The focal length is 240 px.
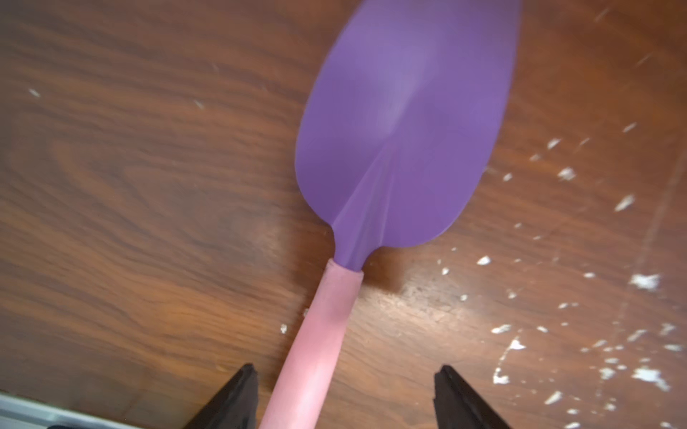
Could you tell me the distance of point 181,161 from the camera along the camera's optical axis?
10.3 centimetres

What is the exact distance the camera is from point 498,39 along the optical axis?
0.296 feet

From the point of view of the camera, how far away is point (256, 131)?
100 millimetres

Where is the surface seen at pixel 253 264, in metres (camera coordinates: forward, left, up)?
(0.117, 0.044, -0.019)

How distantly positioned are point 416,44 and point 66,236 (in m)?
0.172

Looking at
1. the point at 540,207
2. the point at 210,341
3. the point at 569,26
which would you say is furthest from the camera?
the point at 210,341

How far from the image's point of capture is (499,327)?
0.129 m

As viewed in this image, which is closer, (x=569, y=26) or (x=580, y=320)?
(x=569, y=26)

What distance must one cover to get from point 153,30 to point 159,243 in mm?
81

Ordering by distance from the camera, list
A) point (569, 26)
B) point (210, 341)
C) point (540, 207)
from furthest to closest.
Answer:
point (210, 341), point (540, 207), point (569, 26)

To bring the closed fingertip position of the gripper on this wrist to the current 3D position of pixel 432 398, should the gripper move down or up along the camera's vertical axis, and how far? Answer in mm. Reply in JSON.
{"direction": "down", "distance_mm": 47}

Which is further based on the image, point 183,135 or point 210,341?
point 210,341

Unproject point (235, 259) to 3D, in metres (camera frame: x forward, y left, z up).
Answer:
(0.116, 0.052, -0.016)

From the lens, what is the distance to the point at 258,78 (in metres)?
0.094

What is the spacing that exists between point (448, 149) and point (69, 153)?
0.160 m

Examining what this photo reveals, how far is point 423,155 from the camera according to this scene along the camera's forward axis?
10.1cm

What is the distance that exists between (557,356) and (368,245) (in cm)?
12.8

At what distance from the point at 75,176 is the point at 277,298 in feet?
0.331

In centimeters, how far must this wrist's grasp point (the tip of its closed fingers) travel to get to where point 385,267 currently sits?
4.3

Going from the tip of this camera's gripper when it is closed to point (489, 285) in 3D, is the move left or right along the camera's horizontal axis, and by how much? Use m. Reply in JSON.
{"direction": "right", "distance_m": 0.074}

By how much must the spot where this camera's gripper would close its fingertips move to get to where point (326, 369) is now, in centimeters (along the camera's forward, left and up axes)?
(1.1, 0.7, -1.0)

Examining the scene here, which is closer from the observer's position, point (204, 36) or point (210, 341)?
point (204, 36)

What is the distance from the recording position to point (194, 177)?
0.345ft

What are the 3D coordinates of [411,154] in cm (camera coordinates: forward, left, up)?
(10.1, -2.9, 2.7)

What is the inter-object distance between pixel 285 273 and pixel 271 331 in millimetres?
34

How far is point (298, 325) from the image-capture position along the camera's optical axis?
0.127 meters

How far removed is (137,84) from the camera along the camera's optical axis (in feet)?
0.309
